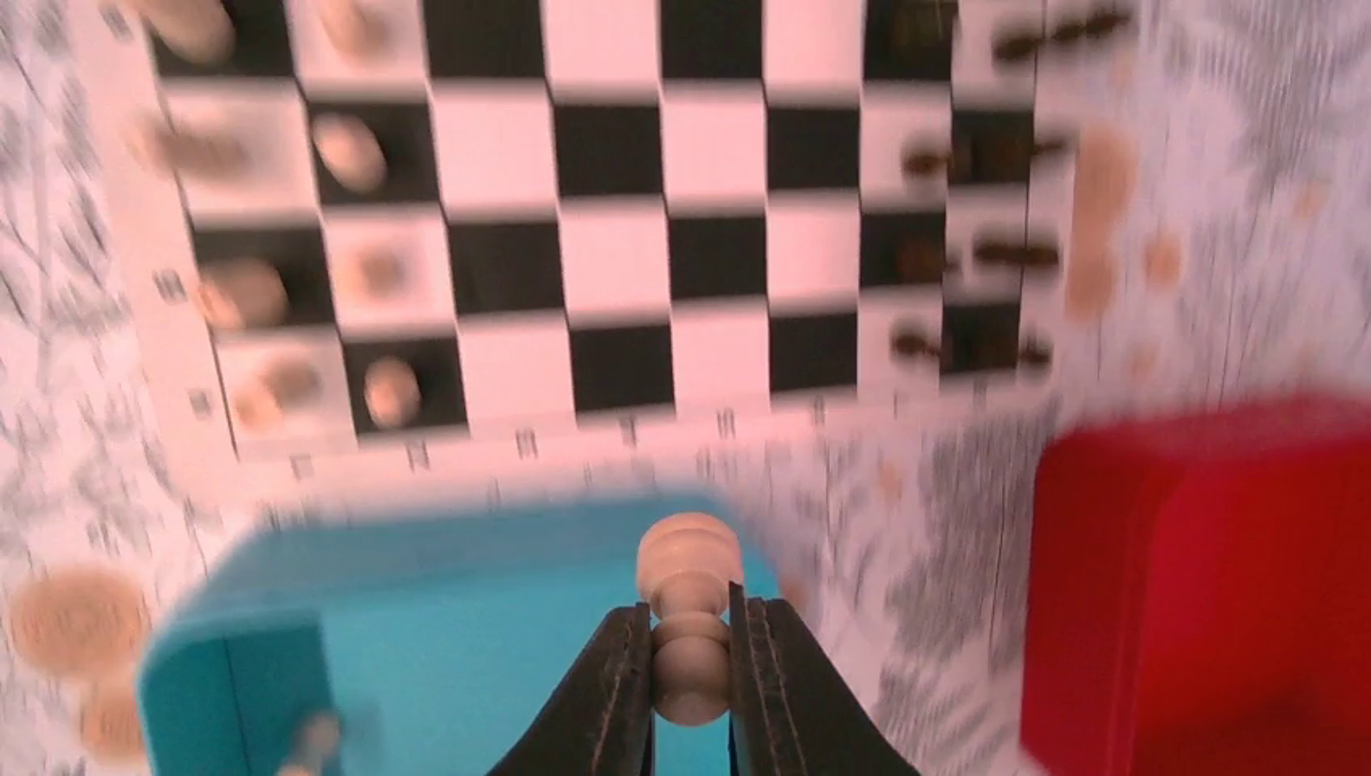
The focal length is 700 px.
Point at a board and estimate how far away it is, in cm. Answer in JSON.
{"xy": [653, 219], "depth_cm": 24.2}
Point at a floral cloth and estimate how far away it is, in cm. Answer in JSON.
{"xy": [1216, 298], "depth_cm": 31.2}
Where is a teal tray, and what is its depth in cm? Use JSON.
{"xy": [411, 623], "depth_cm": 25.4}
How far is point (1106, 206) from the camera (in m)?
0.287
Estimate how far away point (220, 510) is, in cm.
23.0
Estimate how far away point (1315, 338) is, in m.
0.333
